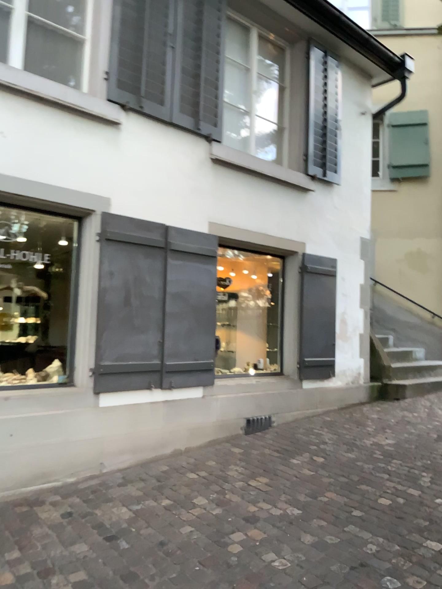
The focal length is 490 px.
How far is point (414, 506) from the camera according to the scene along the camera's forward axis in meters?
3.31

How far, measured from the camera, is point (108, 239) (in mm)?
4012

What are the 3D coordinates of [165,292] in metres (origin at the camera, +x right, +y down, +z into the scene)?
(-0.48, 0.04, 4.35)

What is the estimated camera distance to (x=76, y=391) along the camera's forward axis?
149 inches

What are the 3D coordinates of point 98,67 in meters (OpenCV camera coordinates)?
(-0.99, -1.81, 4.04)

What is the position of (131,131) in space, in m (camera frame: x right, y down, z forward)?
(-0.76, -1.35, 4.23)

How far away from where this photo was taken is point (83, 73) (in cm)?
413

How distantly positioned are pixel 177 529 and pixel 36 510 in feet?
3.17

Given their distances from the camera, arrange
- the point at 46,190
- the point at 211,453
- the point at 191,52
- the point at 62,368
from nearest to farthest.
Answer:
1. the point at 46,190
2. the point at 62,368
3. the point at 211,453
4. the point at 191,52

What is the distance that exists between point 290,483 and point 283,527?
0.66m

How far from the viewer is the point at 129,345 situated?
4078 mm

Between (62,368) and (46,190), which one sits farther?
(62,368)

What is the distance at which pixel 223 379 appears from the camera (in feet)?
16.3

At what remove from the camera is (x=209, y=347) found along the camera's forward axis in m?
4.70

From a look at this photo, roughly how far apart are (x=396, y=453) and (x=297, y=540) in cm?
182

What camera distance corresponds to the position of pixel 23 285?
13.0 feet

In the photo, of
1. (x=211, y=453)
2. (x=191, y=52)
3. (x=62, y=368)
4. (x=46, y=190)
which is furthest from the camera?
(x=191, y=52)

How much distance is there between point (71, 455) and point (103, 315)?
1091 mm

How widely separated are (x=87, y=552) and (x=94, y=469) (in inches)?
45.9

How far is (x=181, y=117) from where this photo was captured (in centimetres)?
454

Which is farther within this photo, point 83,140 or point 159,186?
point 159,186

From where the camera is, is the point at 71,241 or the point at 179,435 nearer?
the point at 71,241

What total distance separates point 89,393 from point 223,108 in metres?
3.03
